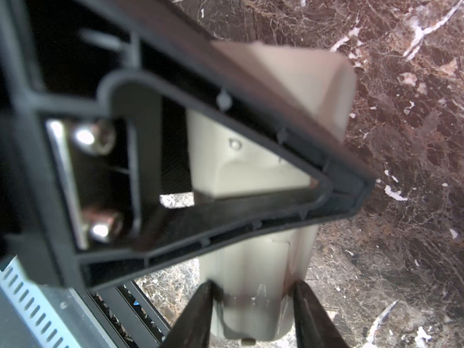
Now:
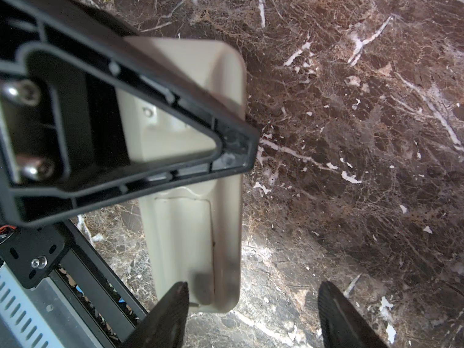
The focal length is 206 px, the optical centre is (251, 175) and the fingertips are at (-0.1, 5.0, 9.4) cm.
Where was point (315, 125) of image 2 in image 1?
[358, 129]
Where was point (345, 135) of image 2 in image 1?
[393, 144]
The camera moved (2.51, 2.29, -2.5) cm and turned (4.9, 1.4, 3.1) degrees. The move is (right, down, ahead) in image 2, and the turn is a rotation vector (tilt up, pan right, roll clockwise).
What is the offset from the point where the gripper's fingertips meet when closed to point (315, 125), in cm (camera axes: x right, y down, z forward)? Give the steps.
Same point in image 1: (358, 129)
Lens distortion: small
Corrected for the turn = (358, 129) rotated by (-4.9, -1.4, -3.1) degrees = (348, 142)
Shift in x = 348 - 315 = 33 px
Pixels from centre = 348 - 251 = 97 px
Depth = (focal length · move right - pixels from centre · move ahead) / shift = (206 · 2.51 - 97 · (-2.5)) / 33 = (517.06 - (-242.5)) / 33 = 759.56 / 33 = 23.0 cm
Right of the camera ≈ 7.1 cm
Down from the camera ≈ -5.2 cm
From the fingertips = (right, down, depth) - fingertips = (7.1, -5.2, 23.0) - (-0.1, 5.0, 9.4) = (7.2, -10.2, 13.6) cm
Between the fingers? no
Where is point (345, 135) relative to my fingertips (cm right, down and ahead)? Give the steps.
Same point in image 1: (393, 144)
Lens distortion: small
Corrected for the turn = (393, 144) rotated by (-4.9, -1.4, -3.1) degrees = (383, 155)
Shift in x = 383 - 345 = 38 px
Pixels from centre = 383 - 251 = 132 px
Depth = (focal length · move right - pixels from centre · move ahead) / shift = (206 · 2.51 - 132 · (-2.5)) / 38 = (517.06 - (-330)) / 38 = 847.06 / 38 = 22.3 cm
Right of the camera ≈ 10.2 cm
Down from the camera ≈ -4.1 cm
From the fingertips = (right, down, depth) - fingertips = (10.2, -4.1, 22.3) - (-0.1, 5.0, 9.4) = (10.3, -9.1, 12.9) cm
Between the fingers? no
